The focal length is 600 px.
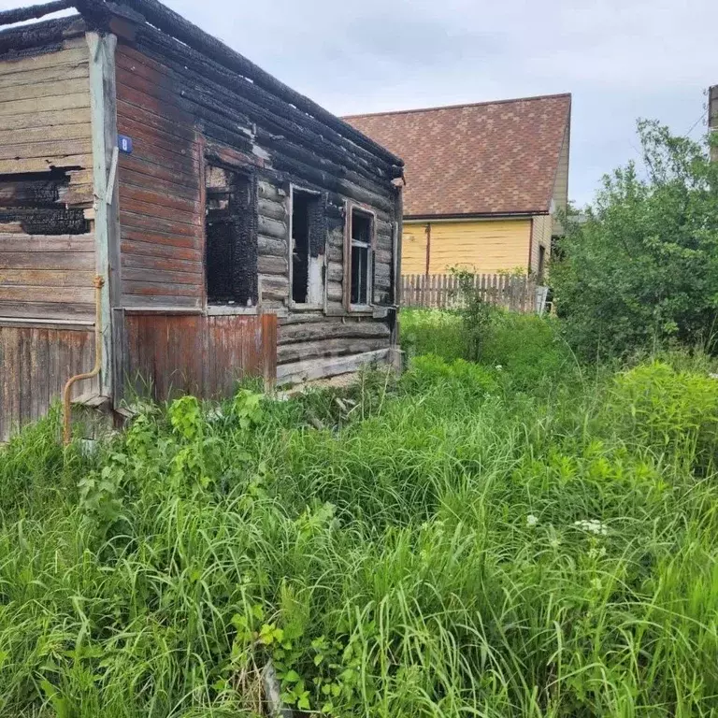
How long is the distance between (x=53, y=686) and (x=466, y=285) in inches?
344

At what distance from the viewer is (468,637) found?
240cm

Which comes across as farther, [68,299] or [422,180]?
[422,180]

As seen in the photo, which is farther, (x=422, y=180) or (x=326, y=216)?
(x=422, y=180)

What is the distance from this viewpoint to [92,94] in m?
4.36

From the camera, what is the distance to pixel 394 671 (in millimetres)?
2350

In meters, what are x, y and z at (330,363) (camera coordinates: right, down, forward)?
(-0.39, 0.06, 8.12)

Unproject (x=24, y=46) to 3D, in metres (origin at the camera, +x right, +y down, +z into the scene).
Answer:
(-2.57, -2.41, 4.58)

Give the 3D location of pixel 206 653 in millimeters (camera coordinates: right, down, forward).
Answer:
(-633, 1217, 2463)

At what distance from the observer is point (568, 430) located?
464 cm

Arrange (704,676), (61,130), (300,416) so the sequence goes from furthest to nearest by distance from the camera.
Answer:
(300,416)
(61,130)
(704,676)

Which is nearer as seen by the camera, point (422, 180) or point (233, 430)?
point (233, 430)

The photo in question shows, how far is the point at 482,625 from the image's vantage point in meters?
2.26

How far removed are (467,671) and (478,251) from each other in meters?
17.9

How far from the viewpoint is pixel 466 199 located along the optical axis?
1908cm

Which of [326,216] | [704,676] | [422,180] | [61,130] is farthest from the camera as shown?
[422,180]

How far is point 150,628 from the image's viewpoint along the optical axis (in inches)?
99.6

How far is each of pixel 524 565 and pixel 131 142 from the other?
13.5 feet

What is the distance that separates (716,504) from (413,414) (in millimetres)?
2513

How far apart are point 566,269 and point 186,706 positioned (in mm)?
9964

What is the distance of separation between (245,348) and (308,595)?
12.9ft

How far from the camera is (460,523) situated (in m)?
2.87

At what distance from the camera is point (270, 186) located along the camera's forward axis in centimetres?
654
